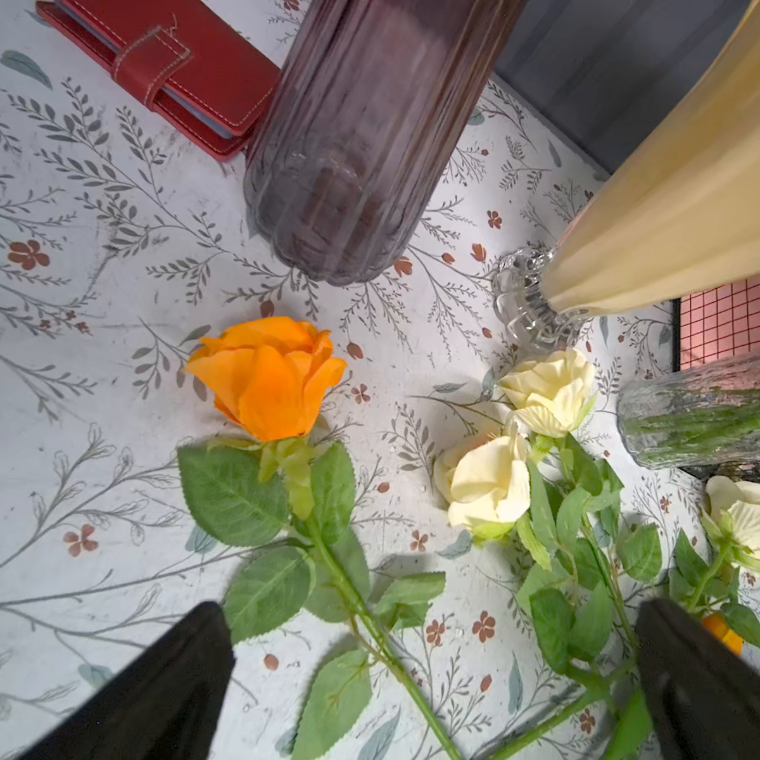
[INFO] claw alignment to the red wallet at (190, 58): left: 133 mm, up: 131 mm
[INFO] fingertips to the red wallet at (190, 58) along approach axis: 226 mm
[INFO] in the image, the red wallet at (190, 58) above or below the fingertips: above
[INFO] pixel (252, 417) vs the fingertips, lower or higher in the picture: higher
